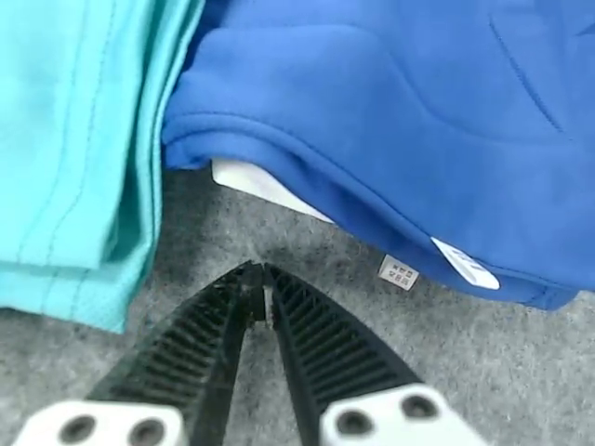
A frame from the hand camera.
The distance from the camera to the spot at pixel (271, 247) is six inches.
From the camera's viewpoint, the closer of the white label @ (399, 271) and the teal shirt @ (75, 139) is the teal shirt.
The photo places the spot at pixel (19, 98) at a depth of five inches.
Looking through the camera, the spot at pixel (173, 350) is about four inches away.
Of the spot at pixel (125, 406) and the spot at pixel (46, 296), the camera is farther from the spot at pixel (46, 296).
Of the spot at pixel (259, 210) and the spot at pixel (85, 367), the one nearer the lens is the spot at pixel (85, 367).
The distance of the teal shirt @ (75, 139) from the white label @ (399, 271) is about five inches.
